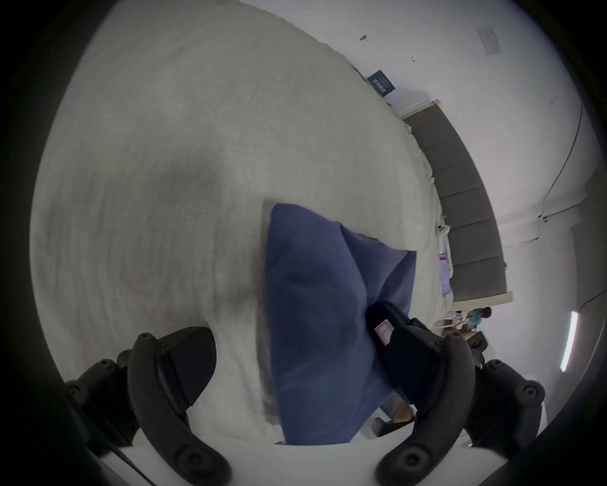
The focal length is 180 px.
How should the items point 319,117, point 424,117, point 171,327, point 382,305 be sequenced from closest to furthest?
point 171,327 → point 382,305 → point 319,117 → point 424,117

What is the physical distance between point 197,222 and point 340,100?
335 mm

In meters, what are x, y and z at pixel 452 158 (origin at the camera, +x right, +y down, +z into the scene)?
(0.752, -0.433, 0.633)

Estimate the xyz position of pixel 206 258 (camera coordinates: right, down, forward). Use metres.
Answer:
(-0.054, 0.008, 0.090)

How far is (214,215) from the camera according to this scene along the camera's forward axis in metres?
0.098

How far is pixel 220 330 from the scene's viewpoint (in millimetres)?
87

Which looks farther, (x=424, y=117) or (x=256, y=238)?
(x=424, y=117)

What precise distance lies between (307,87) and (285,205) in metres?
0.220

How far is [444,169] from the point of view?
668 millimetres

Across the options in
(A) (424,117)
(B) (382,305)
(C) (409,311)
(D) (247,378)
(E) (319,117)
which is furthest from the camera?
(A) (424,117)

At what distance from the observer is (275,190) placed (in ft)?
0.439

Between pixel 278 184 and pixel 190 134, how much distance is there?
7.8 centimetres

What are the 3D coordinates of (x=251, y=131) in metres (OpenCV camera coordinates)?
(-0.044, -0.093, 0.126)

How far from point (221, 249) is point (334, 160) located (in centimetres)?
16.8

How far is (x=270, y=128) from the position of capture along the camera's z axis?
0.140 metres

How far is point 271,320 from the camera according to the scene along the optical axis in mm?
101

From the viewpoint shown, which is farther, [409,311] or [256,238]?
[409,311]

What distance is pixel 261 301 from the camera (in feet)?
0.344

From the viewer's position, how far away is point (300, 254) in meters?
0.109

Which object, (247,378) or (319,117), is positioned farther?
(319,117)

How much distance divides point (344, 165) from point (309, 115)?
0.080m

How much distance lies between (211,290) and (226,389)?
63 millimetres

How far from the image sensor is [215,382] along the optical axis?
0.247 feet
